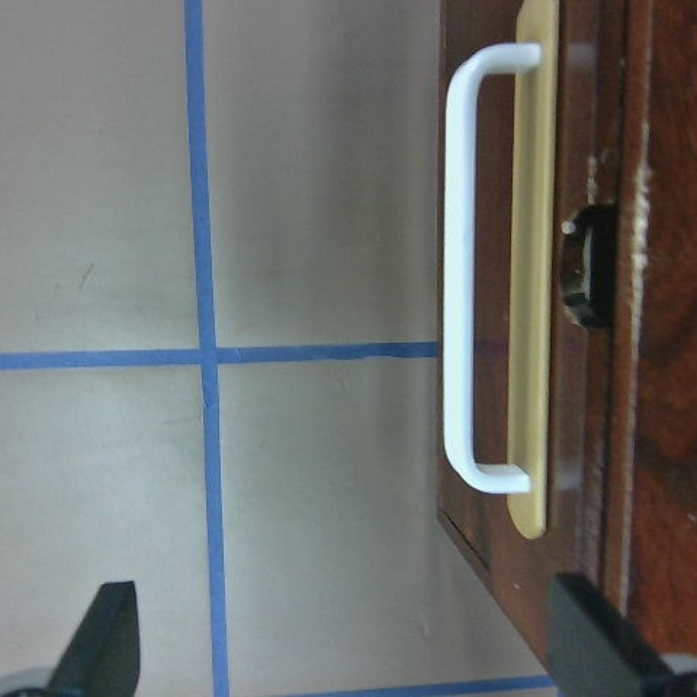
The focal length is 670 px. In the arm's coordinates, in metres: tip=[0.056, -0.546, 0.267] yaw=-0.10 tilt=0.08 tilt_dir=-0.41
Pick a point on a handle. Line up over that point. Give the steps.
Handle: at (506, 58)
Where the gripper would land: (276, 386)
Gap right in the picture ≈ 0.077 m
Gap up in the picture ≈ 0.148 m
Picture right, in the arm's axes = (cos(yaw), sin(yaw)) = (cos(-0.10), sin(-0.10)) = (0.995, -0.100)
Picture up, in the arm's axes = (-sin(yaw), cos(yaw)) = (0.100, 0.995)
Move = gap right × picture right + gap up × picture up = 0.077 × (0.995, -0.100) + 0.148 × (0.100, 0.995) = (0.091, 0.140) m
New position = tip + move = (0.056, -0.546) + (0.091, 0.140) = (0.147, -0.406) m
Length of the move = √(0.091² + 0.140²) = 0.167 m
Already lined up (within 0.02 m)? 0.167 ≥ 0.02, so no
